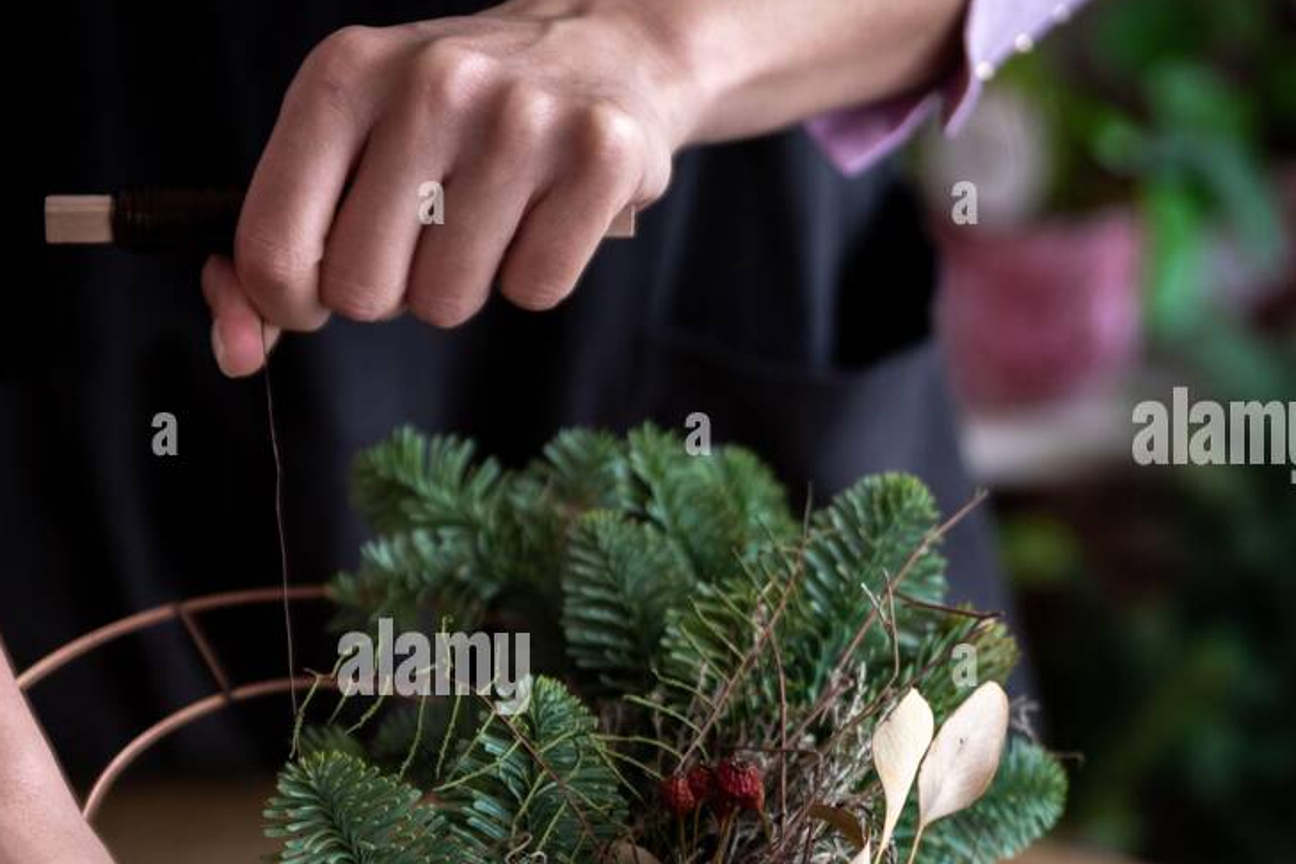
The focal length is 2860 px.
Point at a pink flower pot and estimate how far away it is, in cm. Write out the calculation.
Location: (1040, 308)
Opposite edges: (948, 351), (1140, 262)
Span in pixels = sqrt((1140 - 948)^2 + (351 - 262)^2) = 212 px
Physical span: about 12.8 cm
Distance = focal length * physical span / span in pixels = 2860 * 12.8 / 212 = 172.7 cm
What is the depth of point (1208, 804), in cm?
168.2
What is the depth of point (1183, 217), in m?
1.756
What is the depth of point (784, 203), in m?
1.017
